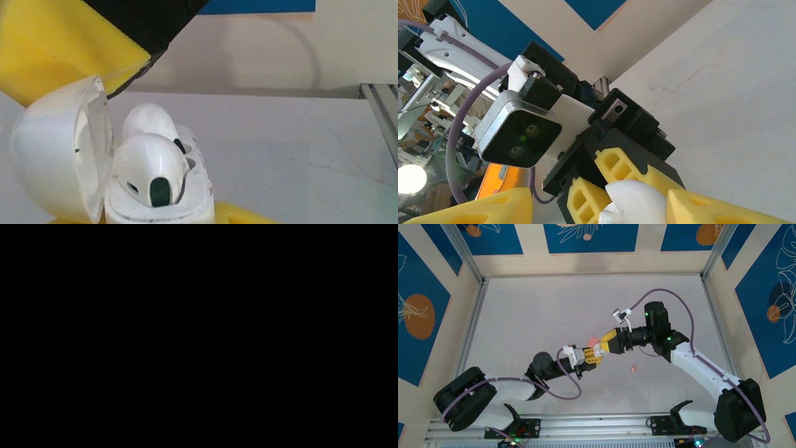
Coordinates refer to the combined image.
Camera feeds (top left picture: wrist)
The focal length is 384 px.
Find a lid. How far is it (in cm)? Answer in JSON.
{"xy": [57, 161], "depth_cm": 6.4}
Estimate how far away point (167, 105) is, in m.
0.64
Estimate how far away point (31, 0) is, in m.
0.11
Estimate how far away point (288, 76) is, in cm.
67.3
